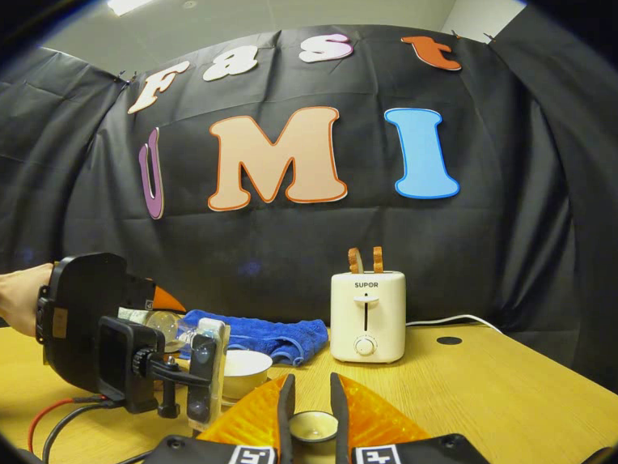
Would a 300 millimetres slot accommodate the white toaster widthwise? (Y/N)
Y.
What is the distance between the blue towel at (x=287, y=341) and the white toaster at (x=366, y=312), measured point to point? Roughly is fine. Write numbers in words.
One hundred fifty-eight millimetres.
What distance is the blue towel from the camera at? Roughly is fine. Write numbers in words.
Four hundred forty-nine millimetres.
